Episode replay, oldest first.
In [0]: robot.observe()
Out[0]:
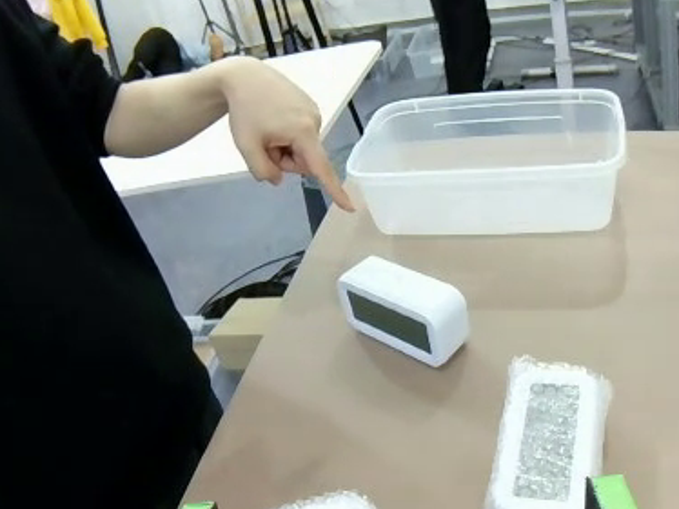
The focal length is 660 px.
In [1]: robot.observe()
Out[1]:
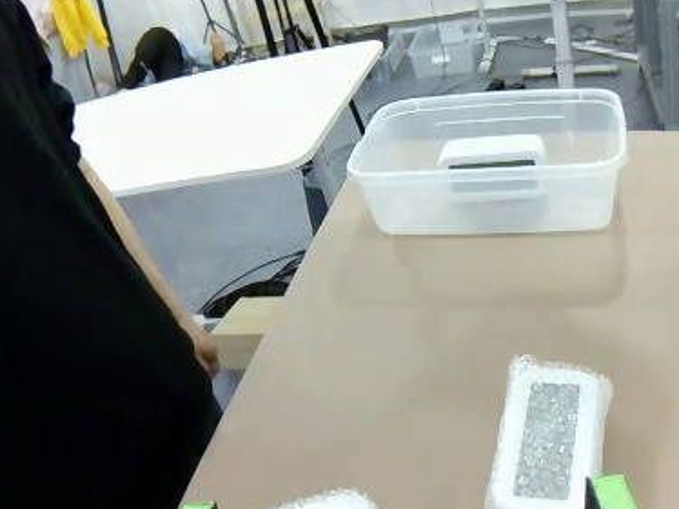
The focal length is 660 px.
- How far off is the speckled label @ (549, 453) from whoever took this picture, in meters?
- roughly 0.480 m
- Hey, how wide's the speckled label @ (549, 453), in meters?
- roughly 0.039 m
